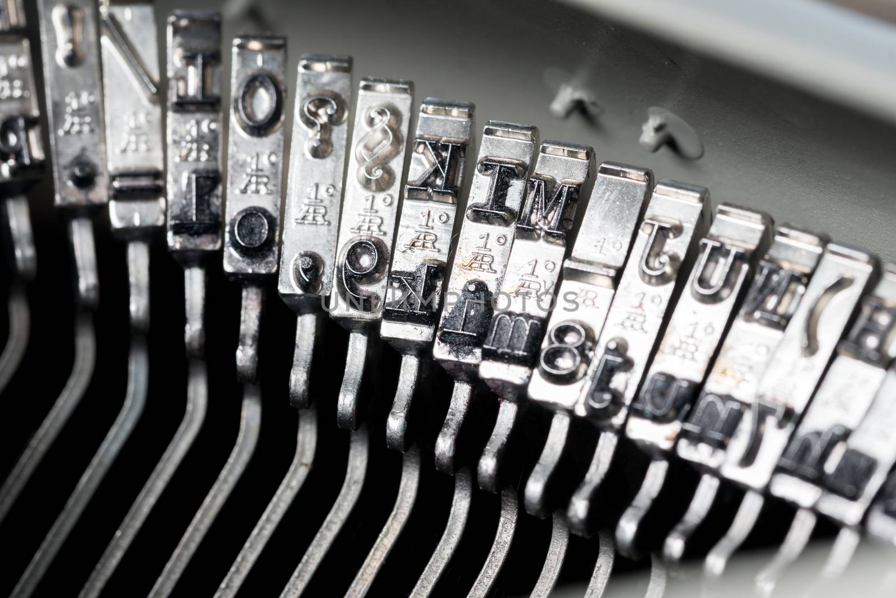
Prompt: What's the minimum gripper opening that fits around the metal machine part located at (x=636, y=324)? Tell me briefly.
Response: It measures about 0.3 centimeters.

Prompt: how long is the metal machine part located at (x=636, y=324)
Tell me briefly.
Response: Looks like 1.7 centimeters.

